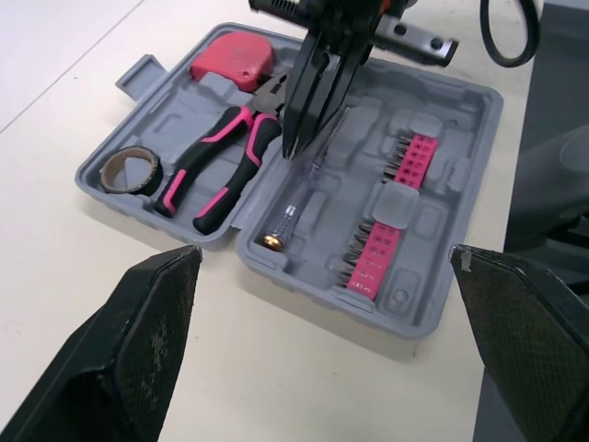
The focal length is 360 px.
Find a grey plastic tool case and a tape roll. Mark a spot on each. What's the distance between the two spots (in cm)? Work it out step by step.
Grey plastic tool case: at (393, 100), depth ≈ 27.6 cm
Tape roll: at (113, 166), depth ≈ 24.9 cm
Difference in the image plane ≈ 20.7 cm
Depth difference = 27.6 − 24.9 = 2.7 cm
Straight-line distance = √(difference in the image plane² + depth difference²) = √(20.7² + 2.7²) = 20.9 cm
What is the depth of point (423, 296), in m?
0.20
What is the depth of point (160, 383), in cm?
7.1
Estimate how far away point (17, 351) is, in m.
0.20
